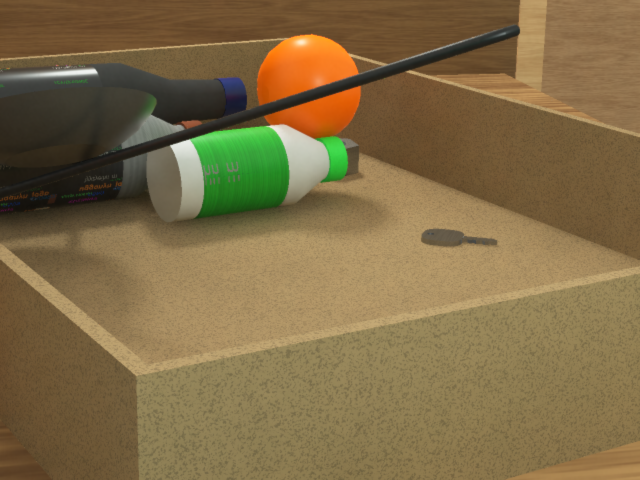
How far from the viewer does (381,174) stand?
967 mm

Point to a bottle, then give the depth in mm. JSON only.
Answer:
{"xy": [240, 171], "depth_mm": 833}

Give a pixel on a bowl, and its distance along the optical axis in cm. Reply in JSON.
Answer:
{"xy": [69, 124], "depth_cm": 71.7}

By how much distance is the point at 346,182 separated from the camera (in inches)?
37.13

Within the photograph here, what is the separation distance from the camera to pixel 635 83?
14.331ft

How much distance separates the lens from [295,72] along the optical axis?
86.9 centimetres

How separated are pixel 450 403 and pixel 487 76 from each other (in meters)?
0.920

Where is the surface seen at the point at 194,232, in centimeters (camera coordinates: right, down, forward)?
(-7.7, -0.5, 82.1)

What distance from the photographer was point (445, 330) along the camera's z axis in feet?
1.591

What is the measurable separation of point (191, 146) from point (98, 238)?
0.265 feet

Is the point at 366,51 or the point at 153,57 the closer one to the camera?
the point at 153,57

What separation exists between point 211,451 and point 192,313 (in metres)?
0.243

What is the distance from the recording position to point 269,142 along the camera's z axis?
2.784ft

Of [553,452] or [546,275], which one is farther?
[546,275]

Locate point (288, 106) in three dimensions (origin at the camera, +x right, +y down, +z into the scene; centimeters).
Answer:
(-1.6, -6.7, 67.2)

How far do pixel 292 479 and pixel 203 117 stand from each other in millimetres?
535

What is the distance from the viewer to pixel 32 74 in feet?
2.923

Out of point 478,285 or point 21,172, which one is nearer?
point 478,285

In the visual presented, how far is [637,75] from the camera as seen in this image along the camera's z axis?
4362 millimetres
